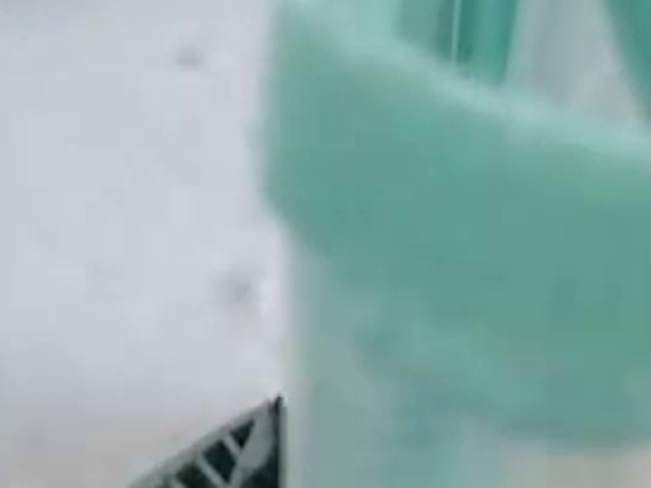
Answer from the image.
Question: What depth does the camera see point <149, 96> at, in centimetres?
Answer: It's roughly 37.9 cm from the lens.

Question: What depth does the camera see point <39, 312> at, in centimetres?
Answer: It's roughly 31.6 cm from the lens.

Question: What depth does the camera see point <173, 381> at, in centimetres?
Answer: It's roughly 29.4 cm from the lens.

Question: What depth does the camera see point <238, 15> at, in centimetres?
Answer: It's roughly 40.7 cm from the lens.

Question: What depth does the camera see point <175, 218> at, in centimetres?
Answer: It's roughly 33.6 cm from the lens.

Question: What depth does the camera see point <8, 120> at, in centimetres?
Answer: It's roughly 37.6 cm from the lens.

